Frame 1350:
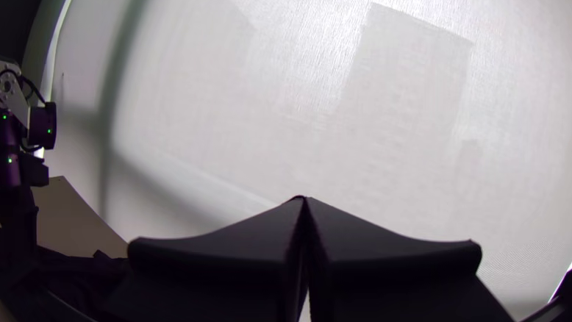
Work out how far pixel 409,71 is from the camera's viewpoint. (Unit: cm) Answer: 36.3 cm
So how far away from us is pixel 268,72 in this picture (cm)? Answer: 42.7 cm
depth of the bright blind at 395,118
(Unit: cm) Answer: 38.3 cm
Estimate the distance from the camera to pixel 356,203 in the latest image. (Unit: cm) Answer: 42.2 cm
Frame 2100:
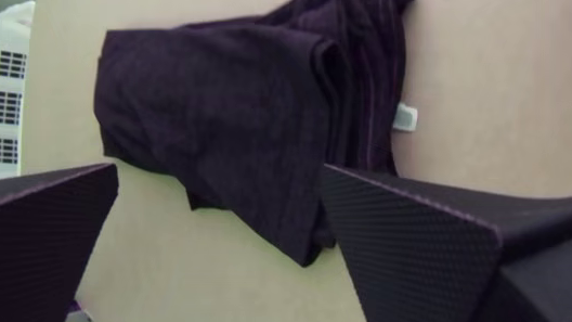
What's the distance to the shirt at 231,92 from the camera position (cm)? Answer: 29.3 cm
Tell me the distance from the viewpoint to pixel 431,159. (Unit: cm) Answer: 25.2 cm
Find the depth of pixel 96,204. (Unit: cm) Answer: 9.1 cm
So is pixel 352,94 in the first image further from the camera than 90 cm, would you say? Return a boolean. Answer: false
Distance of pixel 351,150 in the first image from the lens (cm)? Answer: 41.1 cm
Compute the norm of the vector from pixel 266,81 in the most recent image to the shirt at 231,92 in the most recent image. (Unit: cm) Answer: 3.6 cm
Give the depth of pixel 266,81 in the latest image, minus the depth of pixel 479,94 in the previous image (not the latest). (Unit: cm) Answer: -5.9 cm
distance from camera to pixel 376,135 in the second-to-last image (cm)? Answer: 39.6 cm
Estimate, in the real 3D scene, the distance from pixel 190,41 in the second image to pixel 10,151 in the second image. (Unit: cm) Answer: 98.3 cm
